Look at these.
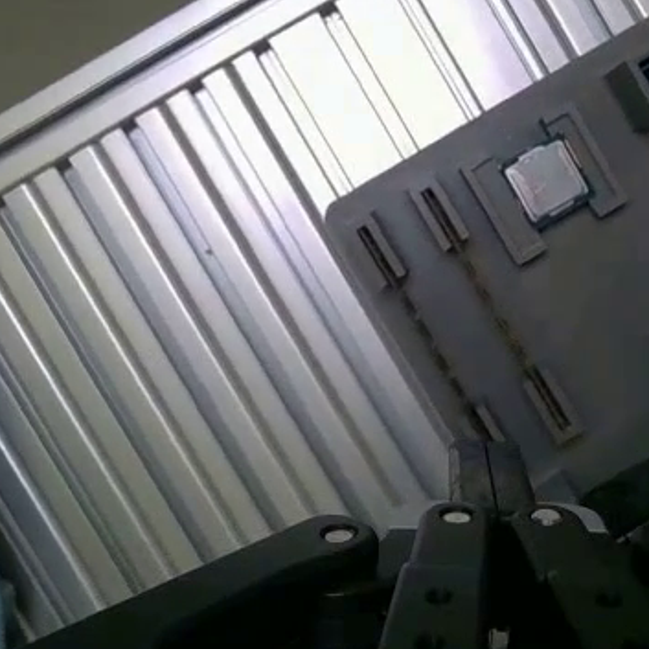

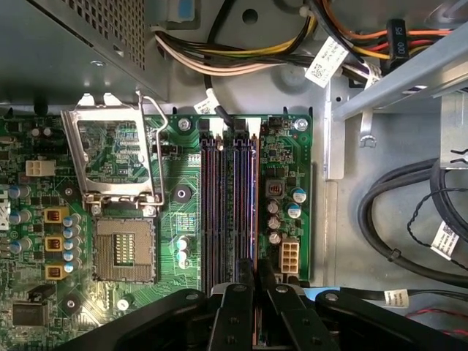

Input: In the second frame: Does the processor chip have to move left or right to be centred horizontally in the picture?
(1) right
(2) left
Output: (1)
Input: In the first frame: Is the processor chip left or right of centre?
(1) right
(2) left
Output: (1)
